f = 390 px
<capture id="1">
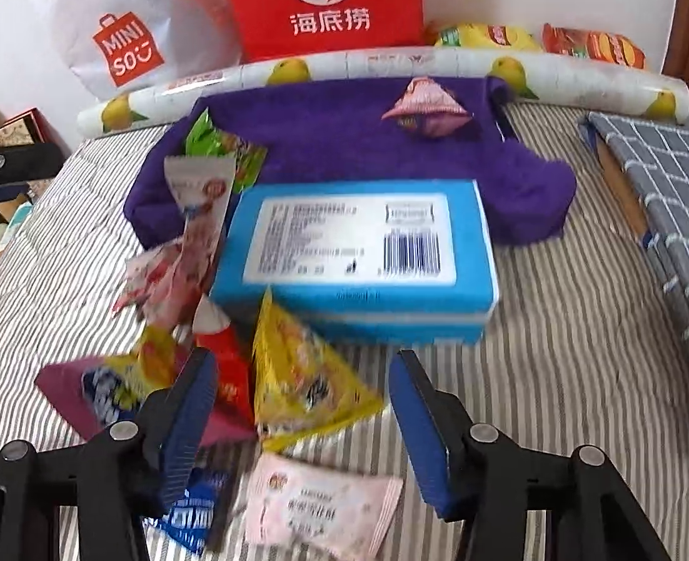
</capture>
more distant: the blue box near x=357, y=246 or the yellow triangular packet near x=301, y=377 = The blue box
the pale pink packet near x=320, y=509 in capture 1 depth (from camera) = 179 mm
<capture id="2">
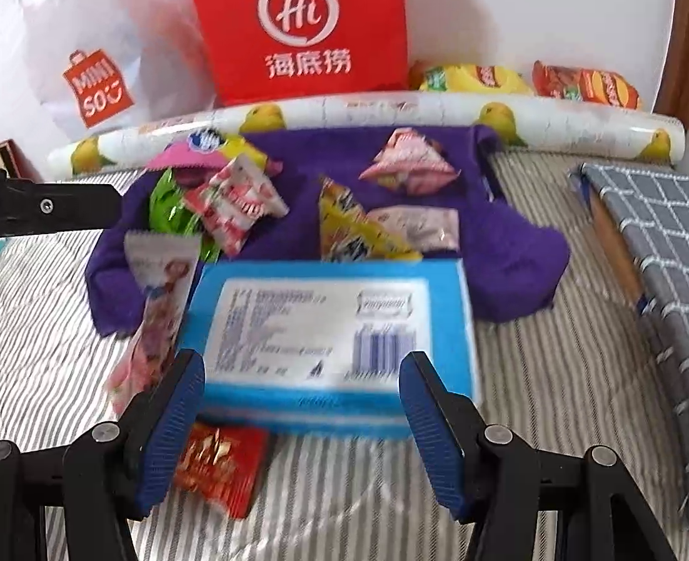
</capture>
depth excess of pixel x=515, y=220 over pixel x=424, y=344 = 78 mm
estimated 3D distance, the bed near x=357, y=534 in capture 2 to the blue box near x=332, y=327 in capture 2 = 114 mm
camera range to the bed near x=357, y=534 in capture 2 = 173 mm
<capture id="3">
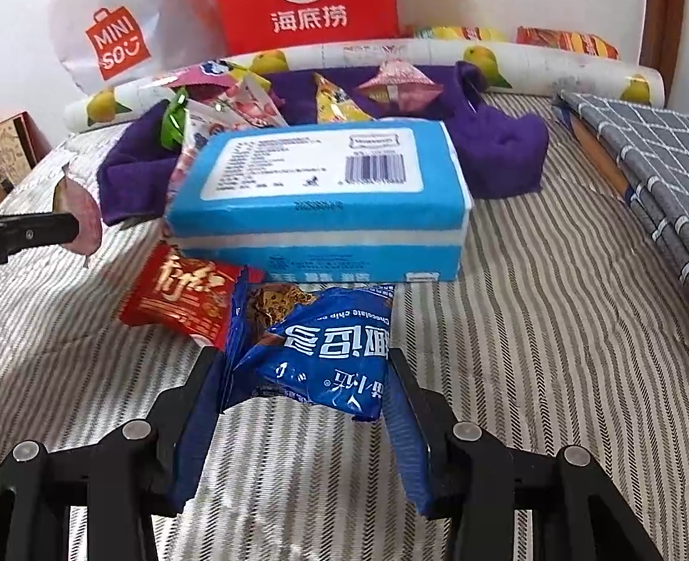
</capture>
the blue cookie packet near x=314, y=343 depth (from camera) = 112 mm
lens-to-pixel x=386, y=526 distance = 129 mm
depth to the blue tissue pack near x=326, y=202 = 178 mm
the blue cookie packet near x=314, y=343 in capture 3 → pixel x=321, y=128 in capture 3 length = 159 mm
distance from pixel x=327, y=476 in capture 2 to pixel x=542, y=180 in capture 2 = 342 mm
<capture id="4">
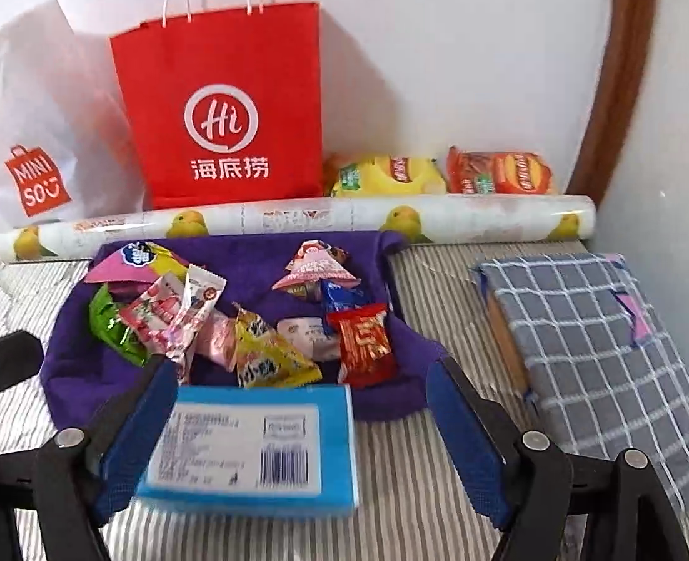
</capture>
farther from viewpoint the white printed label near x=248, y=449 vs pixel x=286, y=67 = Pixel x=286, y=67
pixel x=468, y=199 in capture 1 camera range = 220 mm
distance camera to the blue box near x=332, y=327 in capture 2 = 192 mm
